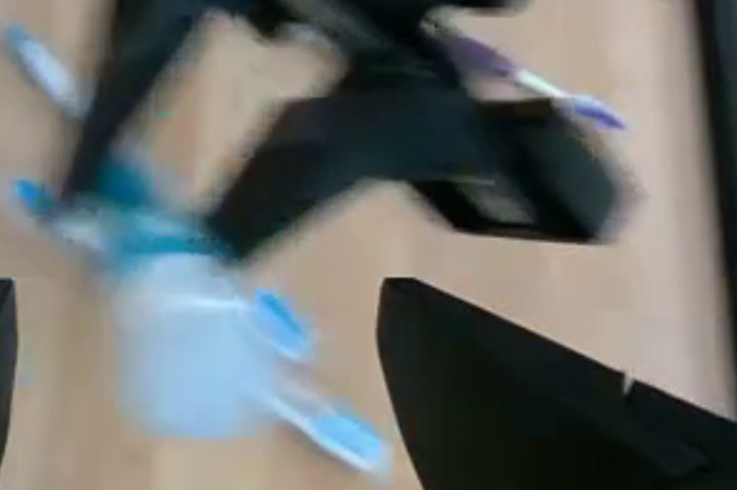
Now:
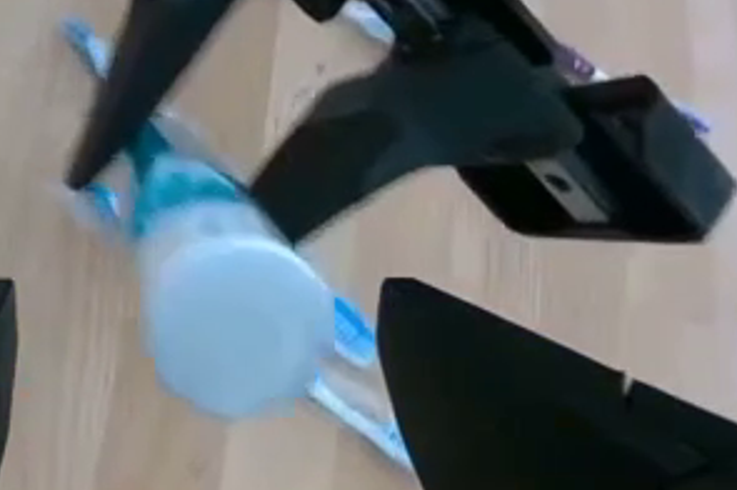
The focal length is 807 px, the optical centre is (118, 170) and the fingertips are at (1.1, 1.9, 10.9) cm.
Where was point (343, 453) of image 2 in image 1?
[279, 444]
